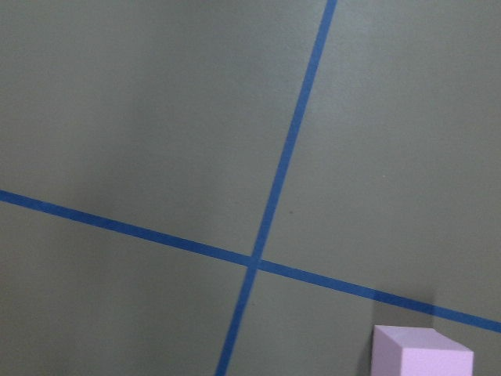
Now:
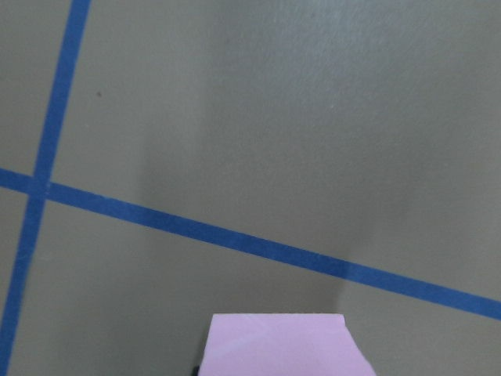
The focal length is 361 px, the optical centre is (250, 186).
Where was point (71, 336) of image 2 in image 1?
[266, 350]
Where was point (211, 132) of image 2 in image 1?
[350, 235]
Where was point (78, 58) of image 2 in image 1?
[280, 193]
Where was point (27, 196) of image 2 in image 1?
[246, 267]
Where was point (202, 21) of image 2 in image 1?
[347, 177]
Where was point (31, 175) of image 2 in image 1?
[250, 255]
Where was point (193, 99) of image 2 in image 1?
[341, 217]
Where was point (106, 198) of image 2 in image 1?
[291, 270]
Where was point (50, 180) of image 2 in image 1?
[261, 258]
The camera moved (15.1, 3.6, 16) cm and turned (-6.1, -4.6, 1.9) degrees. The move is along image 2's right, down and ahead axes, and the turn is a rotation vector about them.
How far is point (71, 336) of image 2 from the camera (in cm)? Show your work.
Same point in image 1: (266, 350)
Lens distortion: small
With the camera's turn undone = (266, 350) rotated by (6.1, 4.6, -1.9) degrees = (299, 306)
Shift in x = 299 - 71 = 228 px
Pixels from centre = 299 - 250 = 49 px
Depth = (focal length · move right - pixels from centre · move ahead) / shift = (361 · 15.1 - 49 · 16) / 228 = (5451.1 - 784) / 228 = 4667.1 / 228 = 20.5 cm
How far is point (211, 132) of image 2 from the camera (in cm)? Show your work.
Same point in image 1: (350, 235)
Lens distortion: small
With the camera's turn undone = (350, 235) rotated by (6.1, 4.6, -1.9) degrees = (382, 193)
Shift in x = 382 - 211 = 171 px
Pixels from centre = 382 - 250 = 132 px
Depth = (focal length · move right - pixels from centre · move ahead) / shift = (361 · 15.1 - 132 · 16) / 171 = (5451.1 - 2112) / 171 = 3339.1 / 171 = 19.5 cm
